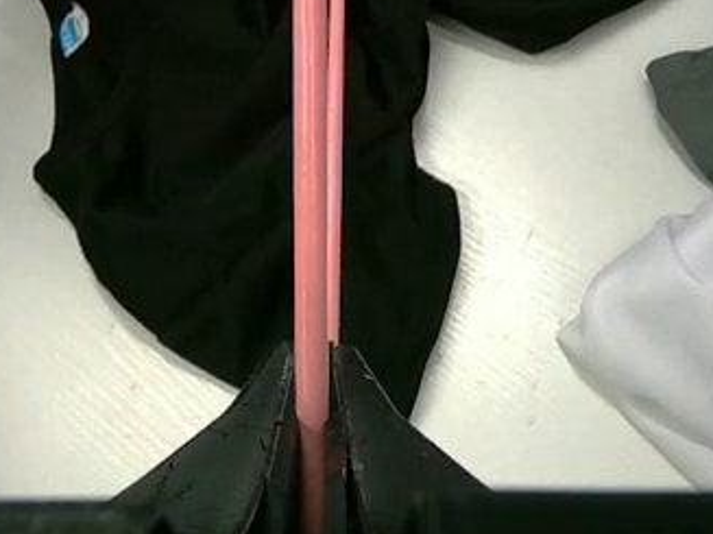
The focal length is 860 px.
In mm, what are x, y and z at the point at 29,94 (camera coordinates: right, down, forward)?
(-199, -105, 510)

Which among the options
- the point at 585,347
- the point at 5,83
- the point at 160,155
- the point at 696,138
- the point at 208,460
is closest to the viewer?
the point at 208,460

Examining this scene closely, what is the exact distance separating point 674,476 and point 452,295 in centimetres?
13.2

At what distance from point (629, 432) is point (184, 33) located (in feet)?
1.088

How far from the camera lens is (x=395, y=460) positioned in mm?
92

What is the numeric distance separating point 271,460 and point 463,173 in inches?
15.07

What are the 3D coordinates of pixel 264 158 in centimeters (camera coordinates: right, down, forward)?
(-5.0, -5.9, 46.2)

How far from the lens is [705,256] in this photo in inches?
15.23

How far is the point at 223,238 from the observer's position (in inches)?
17.66

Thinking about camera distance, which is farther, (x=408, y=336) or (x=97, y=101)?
(x=97, y=101)

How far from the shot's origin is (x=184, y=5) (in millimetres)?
514

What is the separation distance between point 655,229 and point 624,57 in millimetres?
123

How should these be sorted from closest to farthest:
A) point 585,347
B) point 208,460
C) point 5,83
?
1. point 208,460
2. point 585,347
3. point 5,83

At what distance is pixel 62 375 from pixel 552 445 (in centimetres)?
24.9

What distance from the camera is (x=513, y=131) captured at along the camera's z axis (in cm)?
47.0

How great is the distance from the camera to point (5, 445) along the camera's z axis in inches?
17.00

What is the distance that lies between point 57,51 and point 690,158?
0.369m

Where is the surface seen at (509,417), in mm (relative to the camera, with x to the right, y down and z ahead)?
(72, 71, 415)

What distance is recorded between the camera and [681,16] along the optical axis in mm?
486

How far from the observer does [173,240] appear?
1.484 feet

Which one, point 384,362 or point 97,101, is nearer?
point 384,362

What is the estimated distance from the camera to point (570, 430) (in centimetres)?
41.0

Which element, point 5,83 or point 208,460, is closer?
point 208,460
